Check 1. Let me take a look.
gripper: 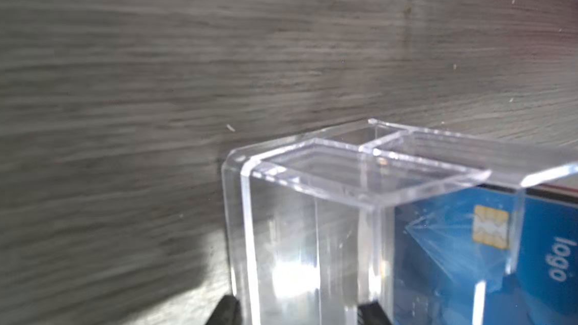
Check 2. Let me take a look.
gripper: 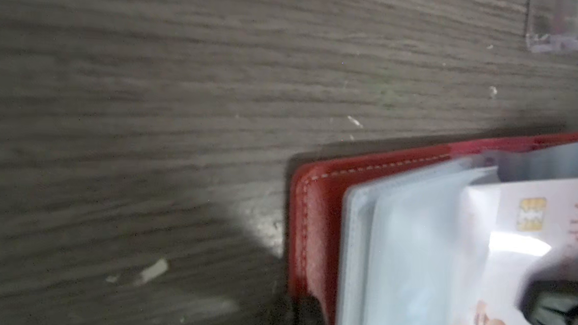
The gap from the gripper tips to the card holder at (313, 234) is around 1.0 inches.
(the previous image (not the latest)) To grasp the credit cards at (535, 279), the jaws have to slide right.
